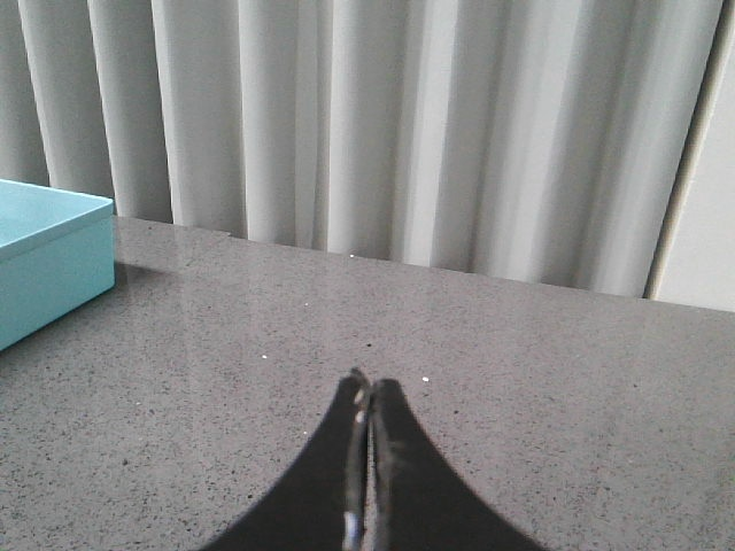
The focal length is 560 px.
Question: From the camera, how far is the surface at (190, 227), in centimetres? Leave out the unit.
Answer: 82.9

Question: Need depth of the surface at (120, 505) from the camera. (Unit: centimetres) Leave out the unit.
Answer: 37.6

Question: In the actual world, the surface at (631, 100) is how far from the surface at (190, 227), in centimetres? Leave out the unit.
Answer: 60.4

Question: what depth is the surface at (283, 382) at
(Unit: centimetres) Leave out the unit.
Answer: 50.4

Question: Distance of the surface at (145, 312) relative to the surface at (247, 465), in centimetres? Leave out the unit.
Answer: 26.0

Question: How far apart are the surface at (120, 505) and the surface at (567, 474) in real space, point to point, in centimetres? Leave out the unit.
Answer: 31.5

